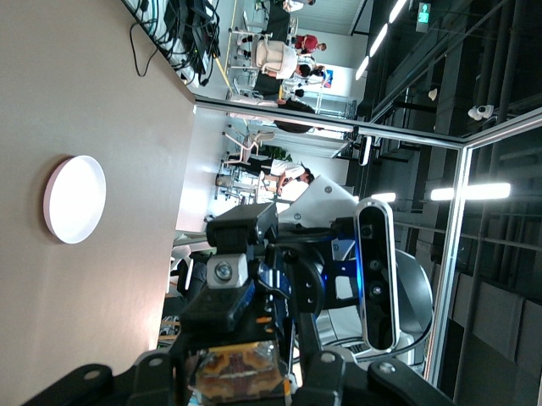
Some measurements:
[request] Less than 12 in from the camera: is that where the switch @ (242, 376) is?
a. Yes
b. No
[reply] a.
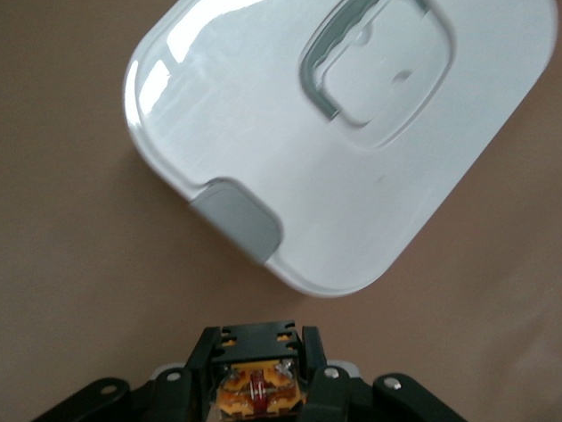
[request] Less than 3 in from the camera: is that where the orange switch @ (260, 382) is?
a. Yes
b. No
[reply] b.
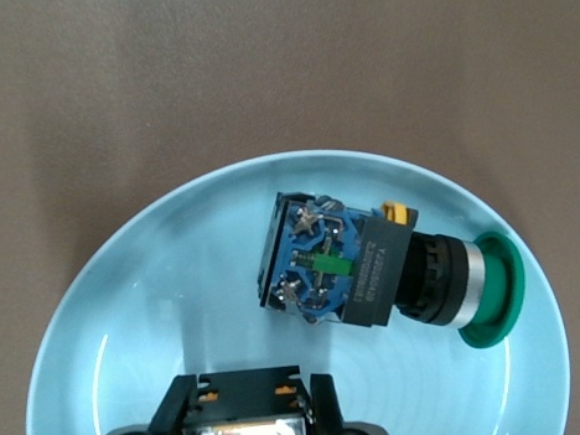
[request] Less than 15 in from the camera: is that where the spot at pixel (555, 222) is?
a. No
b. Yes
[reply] b.
